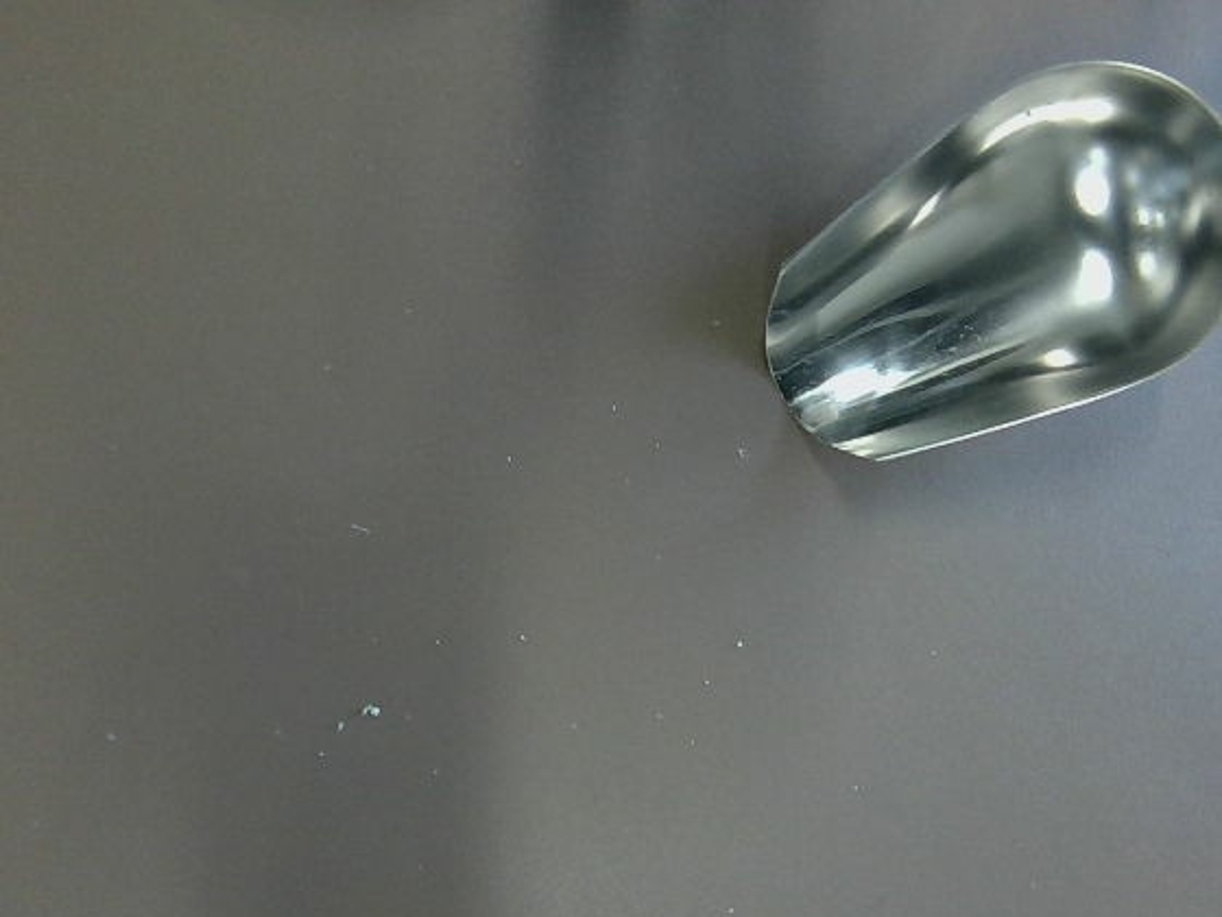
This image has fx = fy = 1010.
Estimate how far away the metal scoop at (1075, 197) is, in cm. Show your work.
Physical span ≈ 9.6 cm
Edges: (1006, 90), (1179, 358)
Span in pixels = √((1179 − 1006)² + (358 − 90)²) = 319 px
Distance = focal length × physical span / span in pixels = 1010 × 9.6 / 319 = 30.4 cm
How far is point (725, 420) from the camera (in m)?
0.326
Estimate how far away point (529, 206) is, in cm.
32.0
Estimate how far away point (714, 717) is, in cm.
32.5
